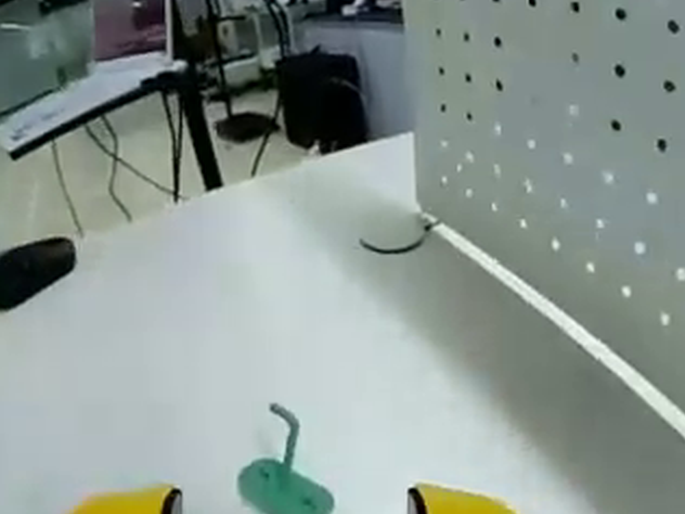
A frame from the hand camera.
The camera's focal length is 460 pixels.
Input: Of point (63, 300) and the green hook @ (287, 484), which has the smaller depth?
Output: The green hook @ (287, 484) is nearer the lens.
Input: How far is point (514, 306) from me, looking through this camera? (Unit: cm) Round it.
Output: Around 27 centimeters.
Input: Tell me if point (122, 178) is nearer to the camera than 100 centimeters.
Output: No
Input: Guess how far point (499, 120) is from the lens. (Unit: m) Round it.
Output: The camera is 0.25 meters from point (499, 120).
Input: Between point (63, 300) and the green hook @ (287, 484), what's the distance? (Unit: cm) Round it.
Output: Around 26 centimeters.
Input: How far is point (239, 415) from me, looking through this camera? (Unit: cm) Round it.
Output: About 22 centimeters from the camera.
